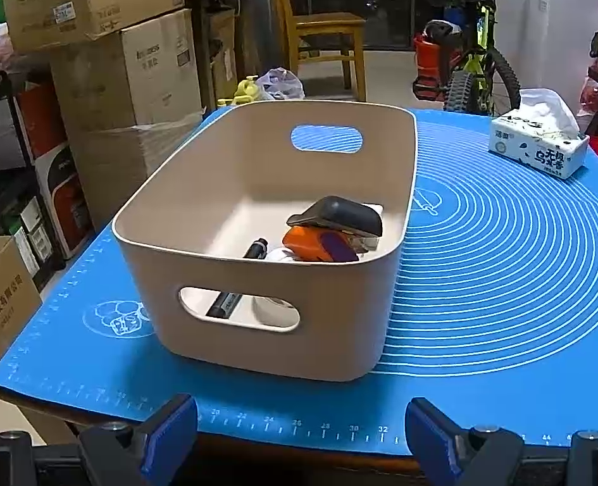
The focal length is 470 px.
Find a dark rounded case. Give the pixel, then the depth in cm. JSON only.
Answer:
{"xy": [334, 217], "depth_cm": 33.0}

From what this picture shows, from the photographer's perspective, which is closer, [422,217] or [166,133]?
[422,217]

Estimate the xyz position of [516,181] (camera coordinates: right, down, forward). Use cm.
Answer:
(29.2, -8.9, 58.8)

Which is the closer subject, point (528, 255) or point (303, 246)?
point (303, 246)

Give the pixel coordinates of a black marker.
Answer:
[224, 304]

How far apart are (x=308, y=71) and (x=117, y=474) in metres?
2.979

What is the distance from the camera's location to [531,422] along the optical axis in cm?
28.6

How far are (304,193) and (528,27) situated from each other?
4.890 feet

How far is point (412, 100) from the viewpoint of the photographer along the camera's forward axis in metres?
2.330

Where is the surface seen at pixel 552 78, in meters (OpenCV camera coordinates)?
(0.893, -0.611, 1.445)

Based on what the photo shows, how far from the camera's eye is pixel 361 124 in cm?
50.4

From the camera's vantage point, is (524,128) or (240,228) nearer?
(240,228)

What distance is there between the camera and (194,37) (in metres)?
1.398

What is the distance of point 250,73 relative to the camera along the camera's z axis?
2195 millimetres

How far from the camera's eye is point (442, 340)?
1.177 ft

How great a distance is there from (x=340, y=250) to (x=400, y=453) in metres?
0.155

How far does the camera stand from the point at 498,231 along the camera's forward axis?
0.489 meters

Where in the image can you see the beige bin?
(266, 258)

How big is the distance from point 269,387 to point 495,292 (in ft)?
0.728

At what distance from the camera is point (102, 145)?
3.831ft
